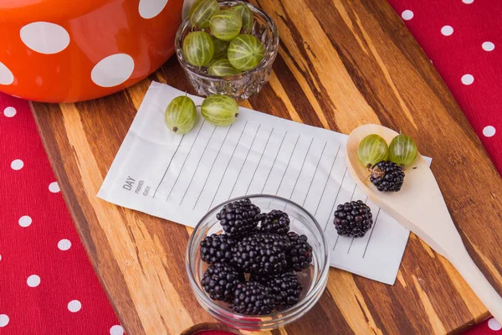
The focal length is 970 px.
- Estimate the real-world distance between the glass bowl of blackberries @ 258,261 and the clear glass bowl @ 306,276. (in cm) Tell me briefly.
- That's roughly 5.1 cm.
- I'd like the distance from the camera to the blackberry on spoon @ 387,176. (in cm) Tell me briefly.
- The camera is 64.0 cm from the blackberry on spoon @ 387,176.
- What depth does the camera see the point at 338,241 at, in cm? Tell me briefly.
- 64.1 cm, roughly.
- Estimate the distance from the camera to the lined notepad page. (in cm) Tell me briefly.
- 67.1 cm, roughly.
